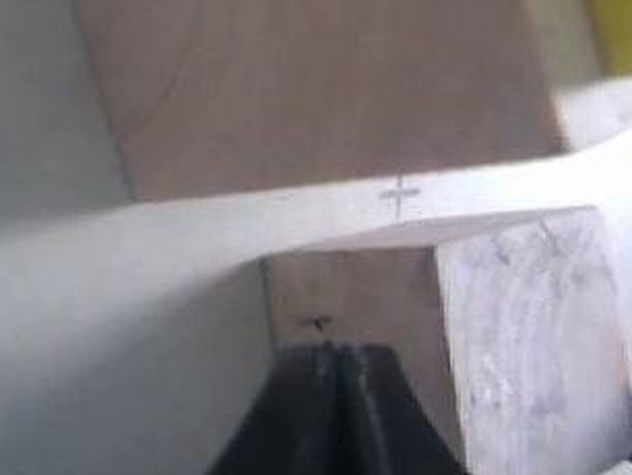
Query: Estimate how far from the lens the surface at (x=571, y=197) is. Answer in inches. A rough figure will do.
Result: 9
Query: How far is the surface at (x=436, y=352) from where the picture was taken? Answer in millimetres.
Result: 137
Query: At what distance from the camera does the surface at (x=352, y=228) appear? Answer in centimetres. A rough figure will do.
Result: 18
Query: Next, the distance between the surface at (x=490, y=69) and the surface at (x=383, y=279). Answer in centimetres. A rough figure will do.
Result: 5
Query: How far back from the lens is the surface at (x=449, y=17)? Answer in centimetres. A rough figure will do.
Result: 10
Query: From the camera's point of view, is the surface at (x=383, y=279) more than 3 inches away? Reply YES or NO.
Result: YES
